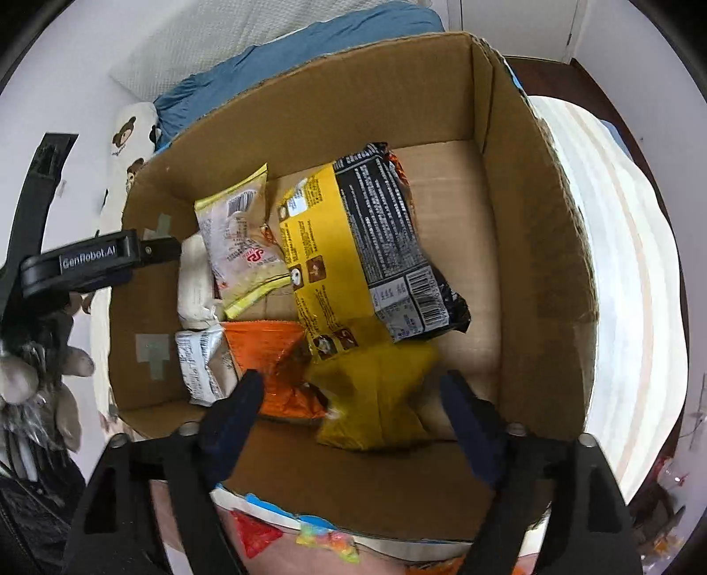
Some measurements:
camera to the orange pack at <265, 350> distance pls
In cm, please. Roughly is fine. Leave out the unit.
20
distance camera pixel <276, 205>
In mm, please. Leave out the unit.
230
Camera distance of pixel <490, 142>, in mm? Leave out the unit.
157
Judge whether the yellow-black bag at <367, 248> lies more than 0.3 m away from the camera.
no
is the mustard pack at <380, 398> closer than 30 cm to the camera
yes
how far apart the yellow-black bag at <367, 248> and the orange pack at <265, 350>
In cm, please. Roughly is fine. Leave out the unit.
11
